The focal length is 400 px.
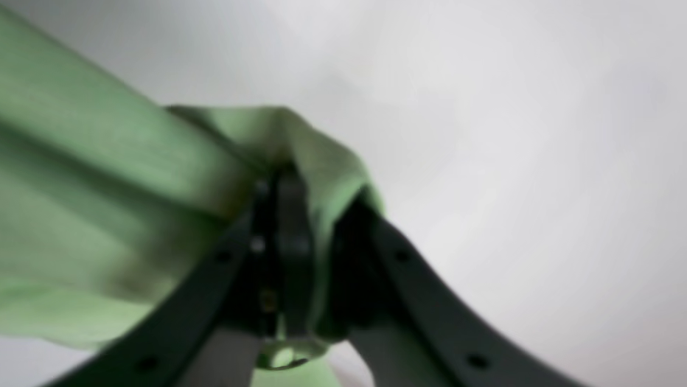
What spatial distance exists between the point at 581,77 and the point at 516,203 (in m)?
0.14

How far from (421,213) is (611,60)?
22.4 centimetres

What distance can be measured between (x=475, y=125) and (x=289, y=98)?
18.4cm

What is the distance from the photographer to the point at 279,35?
13.63 inches

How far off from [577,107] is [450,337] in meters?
0.43

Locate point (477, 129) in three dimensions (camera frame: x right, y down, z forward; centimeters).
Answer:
(13.1, -6.2, 41.5)

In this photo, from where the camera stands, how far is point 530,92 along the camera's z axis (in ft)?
1.32

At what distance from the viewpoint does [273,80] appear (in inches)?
14.26

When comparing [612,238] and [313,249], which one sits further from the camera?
[612,238]

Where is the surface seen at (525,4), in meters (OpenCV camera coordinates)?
(0.154, -0.160, 0.365)

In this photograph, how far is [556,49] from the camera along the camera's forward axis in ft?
1.27

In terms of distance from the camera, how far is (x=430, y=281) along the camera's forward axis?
0.08 metres

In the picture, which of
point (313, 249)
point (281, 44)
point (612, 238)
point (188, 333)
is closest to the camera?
point (188, 333)

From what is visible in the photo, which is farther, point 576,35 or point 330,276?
point 576,35

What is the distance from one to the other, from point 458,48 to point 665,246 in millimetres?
384

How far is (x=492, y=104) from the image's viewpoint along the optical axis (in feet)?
1.33

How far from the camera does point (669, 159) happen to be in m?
0.46

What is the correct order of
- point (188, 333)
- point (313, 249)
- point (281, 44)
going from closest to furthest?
1. point (188, 333)
2. point (313, 249)
3. point (281, 44)

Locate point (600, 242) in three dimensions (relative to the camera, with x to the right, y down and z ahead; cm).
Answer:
(31.0, 6.1, 50.9)

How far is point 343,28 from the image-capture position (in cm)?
35.2

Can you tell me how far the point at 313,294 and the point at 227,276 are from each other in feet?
0.08

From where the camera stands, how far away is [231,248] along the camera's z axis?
0.09 meters
